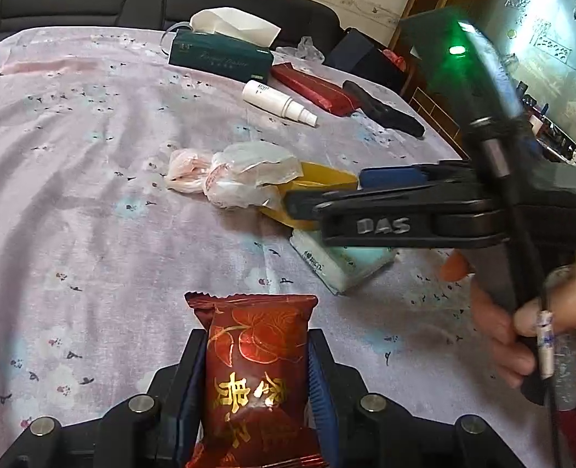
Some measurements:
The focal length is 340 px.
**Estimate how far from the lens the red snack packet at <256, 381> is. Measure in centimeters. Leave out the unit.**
9.2

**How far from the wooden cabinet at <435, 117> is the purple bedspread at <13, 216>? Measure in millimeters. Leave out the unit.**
1263

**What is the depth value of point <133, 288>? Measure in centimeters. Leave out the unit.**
16.9

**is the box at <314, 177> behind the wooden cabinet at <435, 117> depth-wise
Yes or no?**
no

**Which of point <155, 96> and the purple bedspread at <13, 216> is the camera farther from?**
point <155, 96>

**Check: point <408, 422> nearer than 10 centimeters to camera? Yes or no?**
yes

